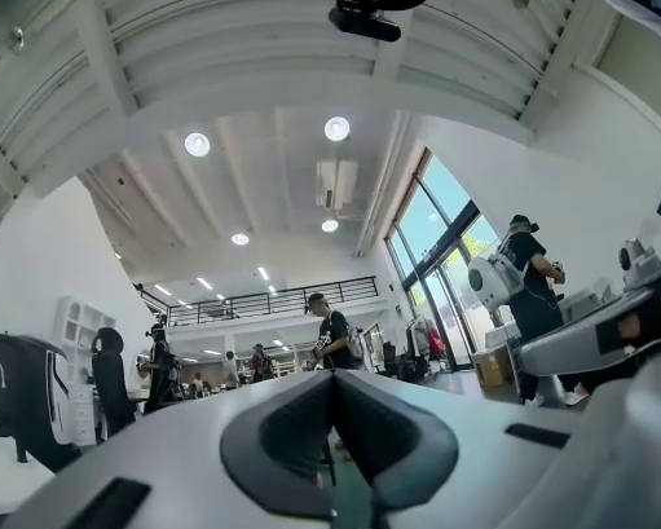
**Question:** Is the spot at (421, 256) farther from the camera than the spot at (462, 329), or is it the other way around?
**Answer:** Looks like the spot at (421, 256).

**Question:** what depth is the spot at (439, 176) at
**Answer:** That's 11.9 ft.

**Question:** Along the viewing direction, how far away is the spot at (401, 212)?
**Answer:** 17.2 ft from the camera.

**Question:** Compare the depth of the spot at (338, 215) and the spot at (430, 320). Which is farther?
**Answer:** The spot at (338, 215) is further.

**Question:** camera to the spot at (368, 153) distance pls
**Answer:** Close to 15.2 ft.

